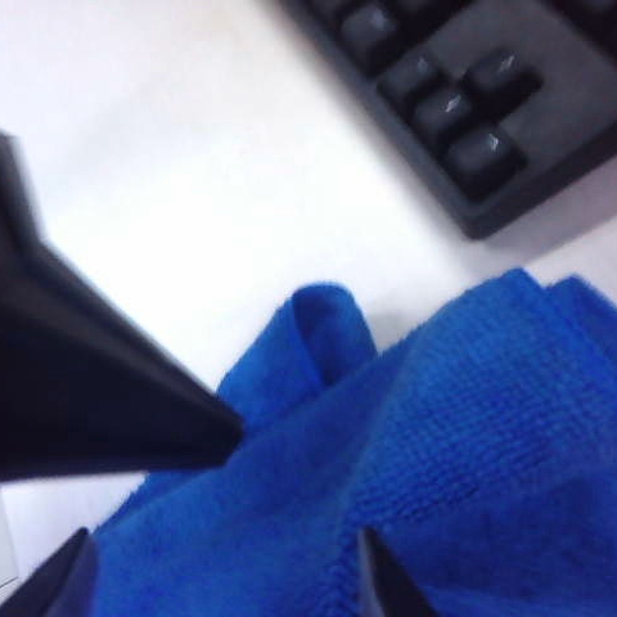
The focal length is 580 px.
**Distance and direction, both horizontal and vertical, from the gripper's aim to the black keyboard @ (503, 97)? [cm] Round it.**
right: 8, then up: 4

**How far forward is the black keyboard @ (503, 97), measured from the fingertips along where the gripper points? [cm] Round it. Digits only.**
13

